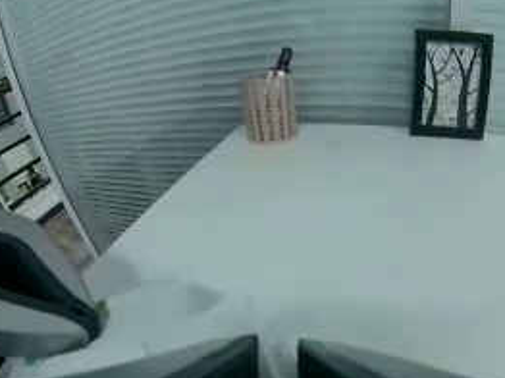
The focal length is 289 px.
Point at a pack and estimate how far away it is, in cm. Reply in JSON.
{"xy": [153, 296], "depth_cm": 15.4}
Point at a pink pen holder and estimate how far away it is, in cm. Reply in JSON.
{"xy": [269, 108], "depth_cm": 40.4}
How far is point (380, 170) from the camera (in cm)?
33.3
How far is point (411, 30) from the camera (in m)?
0.368
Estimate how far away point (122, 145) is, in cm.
65.5
